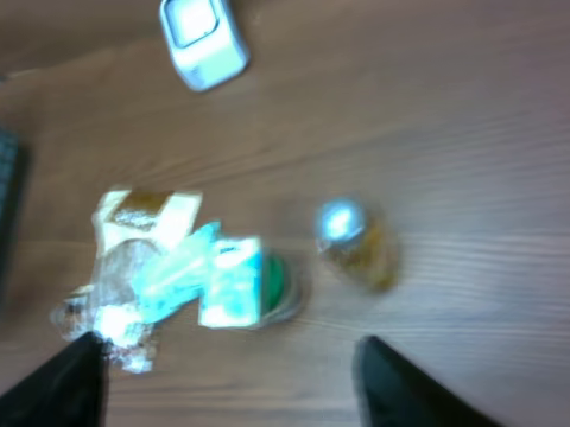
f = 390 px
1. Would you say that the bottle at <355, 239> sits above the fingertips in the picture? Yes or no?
yes
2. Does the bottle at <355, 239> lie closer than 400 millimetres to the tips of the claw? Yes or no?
yes
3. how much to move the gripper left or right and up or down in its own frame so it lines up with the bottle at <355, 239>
77 millimetres right, 57 millimetres down
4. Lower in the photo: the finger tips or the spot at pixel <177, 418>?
the spot at pixel <177, 418>
